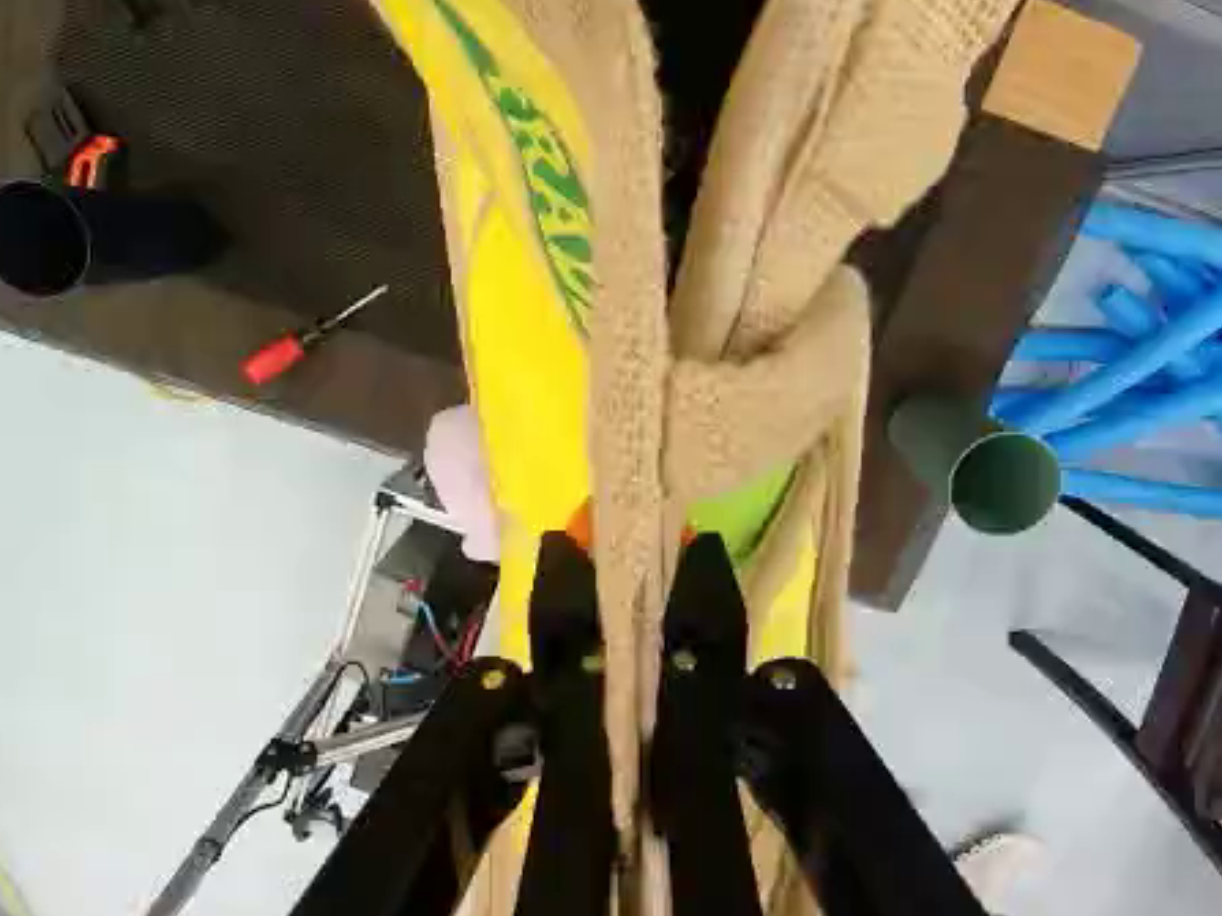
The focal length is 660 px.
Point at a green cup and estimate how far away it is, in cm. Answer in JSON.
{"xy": [996, 474], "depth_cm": 54.8}
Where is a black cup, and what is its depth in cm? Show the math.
Location: (53, 236)
Edge pixels: (103, 190), (103, 283)
Apparent size = 283 - 190 = 93 px
Real size ≈ 7.0 cm
Distance from the camera = focal length * real size / apparent size = 660 * 7.0 / 93 = 49.7 cm
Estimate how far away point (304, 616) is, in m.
1.424
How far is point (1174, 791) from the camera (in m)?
0.978
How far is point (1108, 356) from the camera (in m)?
1.164
